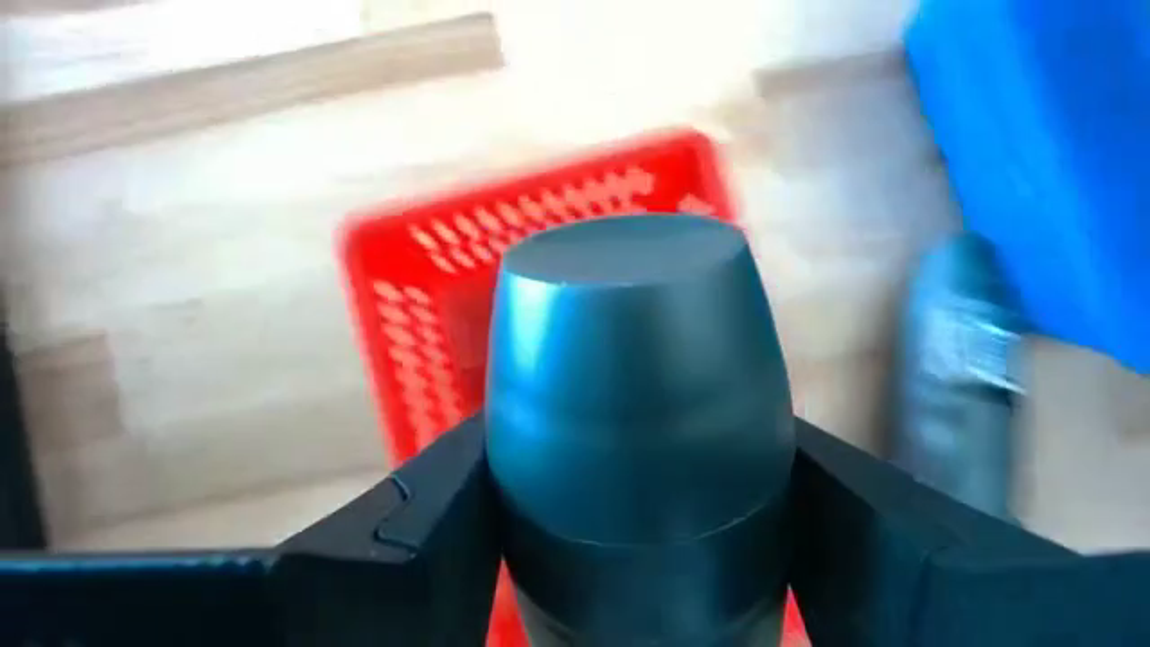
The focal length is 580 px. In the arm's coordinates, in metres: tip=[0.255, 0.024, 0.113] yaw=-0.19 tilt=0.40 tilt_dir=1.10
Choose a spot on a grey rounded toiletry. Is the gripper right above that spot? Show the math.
Grey rounded toiletry: at (640, 360)
Where the gripper would land: (633, 430)
Gap right in the picture: about -0.008 m
Gap up in the picture: about 0.014 m
Picture right, in the arm's axes = (cos(yaw), sin(yaw)) = (cos(-0.19), sin(-0.19)) = (0.982, -0.189)
Picture up, in the arm's axes = (-sin(yaw), cos(yaw)) = (0.189, 0.982)
Move = gap right * picture right + gap up * picture up = -0.008 * (0.982, -0.189) + 0.014 * (0.189, 0.982) = (-0.005, 0.015) m
Target = tip + move = (0.255, 0.024) + (-0.005, 0.015) = (0.250, 0.039) m
Length of the move = sqrt((-0.005)^2 + 0.015^2) = 0.016 m
Lined up (within 0.02 m)? 0.016 < 0.02, so yes
